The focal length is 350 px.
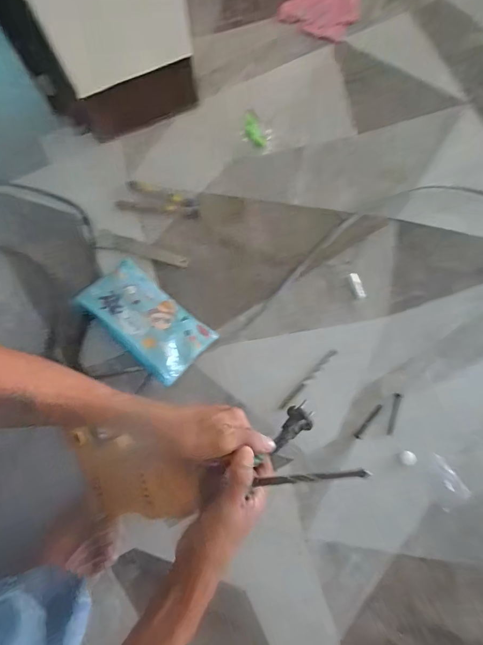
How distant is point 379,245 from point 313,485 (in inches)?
14.76

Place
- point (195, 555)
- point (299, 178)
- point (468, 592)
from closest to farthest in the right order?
1. point (195, 555)
2. point (468, 592)
3. point (299, 178)

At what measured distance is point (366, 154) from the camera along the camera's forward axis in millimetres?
599

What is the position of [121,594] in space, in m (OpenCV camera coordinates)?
(-0.158, 0.358, 0.453)

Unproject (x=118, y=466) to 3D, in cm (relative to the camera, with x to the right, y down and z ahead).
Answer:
(-14.6, 17.2, 41.2)

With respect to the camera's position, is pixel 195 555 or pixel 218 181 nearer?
pixel 195 555

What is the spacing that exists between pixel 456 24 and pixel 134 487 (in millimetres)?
933

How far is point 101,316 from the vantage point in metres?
0.488

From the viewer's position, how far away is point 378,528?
1.512 ft

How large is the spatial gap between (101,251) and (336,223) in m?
0.374

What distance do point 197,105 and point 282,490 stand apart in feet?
2.030

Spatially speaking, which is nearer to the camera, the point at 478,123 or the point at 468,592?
the point at 468,592

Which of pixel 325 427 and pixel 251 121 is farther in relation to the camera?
pixel 251 121

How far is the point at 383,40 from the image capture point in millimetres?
649

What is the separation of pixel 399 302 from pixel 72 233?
0.523 meters

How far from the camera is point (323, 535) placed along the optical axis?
0.463 metres

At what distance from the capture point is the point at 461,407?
52.8 centimetres

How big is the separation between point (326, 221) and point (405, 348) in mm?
232

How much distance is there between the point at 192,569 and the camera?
1.049 ft

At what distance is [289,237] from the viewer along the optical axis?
1.851ft

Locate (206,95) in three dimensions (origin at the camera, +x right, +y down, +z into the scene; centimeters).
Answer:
(-6.1, -40.2, 63.4)

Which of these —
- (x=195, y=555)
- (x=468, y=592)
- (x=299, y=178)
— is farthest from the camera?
(x=299, y=178)

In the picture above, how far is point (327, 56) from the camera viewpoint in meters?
0.639
